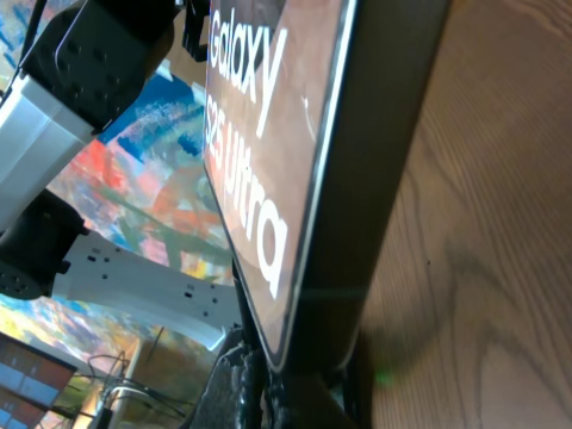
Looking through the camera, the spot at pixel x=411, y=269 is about 50.1 cm away.
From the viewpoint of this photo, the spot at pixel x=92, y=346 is 156.4 cm away.
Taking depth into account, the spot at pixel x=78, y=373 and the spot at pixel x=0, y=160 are 160.8 cm apart.
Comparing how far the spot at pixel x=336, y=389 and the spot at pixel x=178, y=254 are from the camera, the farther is the spot at pixel x=178, y=254.
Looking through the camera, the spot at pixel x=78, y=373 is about 153.7 cm away.
